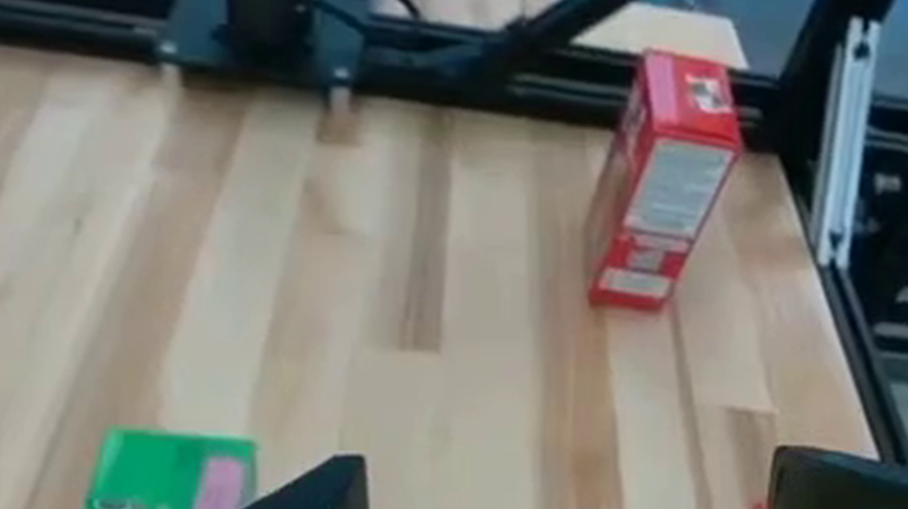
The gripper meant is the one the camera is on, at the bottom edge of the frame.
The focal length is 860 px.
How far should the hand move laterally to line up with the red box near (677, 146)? 0.076 metres to the right.
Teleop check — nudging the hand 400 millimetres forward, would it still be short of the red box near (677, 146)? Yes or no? No.
